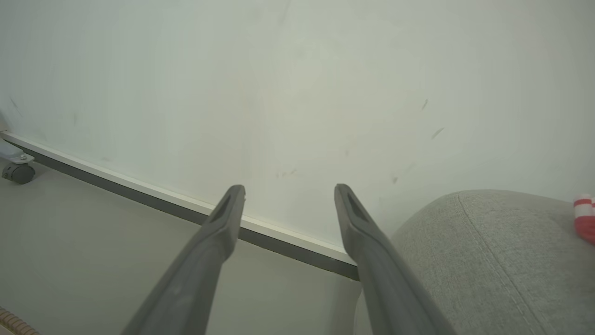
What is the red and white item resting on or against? The grey padded seat
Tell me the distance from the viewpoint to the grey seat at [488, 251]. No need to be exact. about 6 inches
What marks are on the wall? The wall has a few small dark scuffs and smudges.
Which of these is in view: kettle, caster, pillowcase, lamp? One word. Caster
